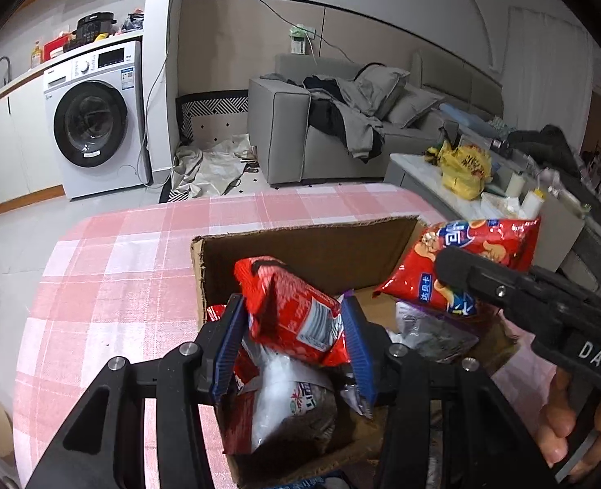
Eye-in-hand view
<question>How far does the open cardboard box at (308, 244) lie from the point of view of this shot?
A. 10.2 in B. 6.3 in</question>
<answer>A</answer>
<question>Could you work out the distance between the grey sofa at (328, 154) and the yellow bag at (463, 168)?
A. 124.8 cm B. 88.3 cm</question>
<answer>B</answer>
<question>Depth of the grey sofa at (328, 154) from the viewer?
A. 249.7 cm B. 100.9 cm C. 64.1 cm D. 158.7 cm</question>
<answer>D</answer>
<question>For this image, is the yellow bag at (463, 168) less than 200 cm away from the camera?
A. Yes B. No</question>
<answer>A</answer>
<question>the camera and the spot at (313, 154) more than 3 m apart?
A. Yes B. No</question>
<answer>B</answer>
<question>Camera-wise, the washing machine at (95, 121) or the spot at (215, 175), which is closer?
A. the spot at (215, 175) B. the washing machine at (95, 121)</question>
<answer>B</answer>
